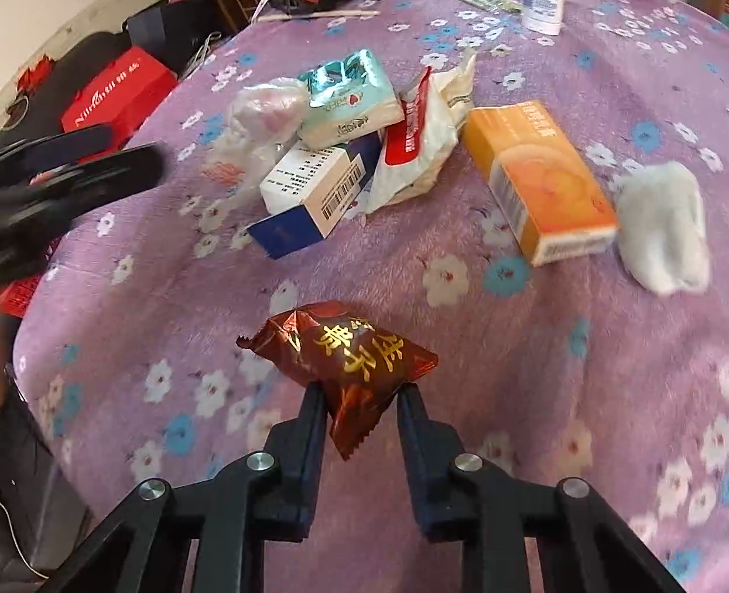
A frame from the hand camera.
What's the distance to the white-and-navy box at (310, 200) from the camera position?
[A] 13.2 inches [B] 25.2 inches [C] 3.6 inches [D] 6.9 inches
[D]
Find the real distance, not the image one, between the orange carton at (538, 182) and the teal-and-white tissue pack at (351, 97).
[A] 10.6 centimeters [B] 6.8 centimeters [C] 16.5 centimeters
[A]
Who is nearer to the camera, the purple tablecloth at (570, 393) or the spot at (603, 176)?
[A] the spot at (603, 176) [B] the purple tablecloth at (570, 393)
[B]
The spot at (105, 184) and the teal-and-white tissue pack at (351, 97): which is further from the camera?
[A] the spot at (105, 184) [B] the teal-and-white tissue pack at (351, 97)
[B]
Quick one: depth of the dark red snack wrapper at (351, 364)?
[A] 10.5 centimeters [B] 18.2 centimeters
[A]
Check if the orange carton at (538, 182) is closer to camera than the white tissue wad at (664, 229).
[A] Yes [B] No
[B]
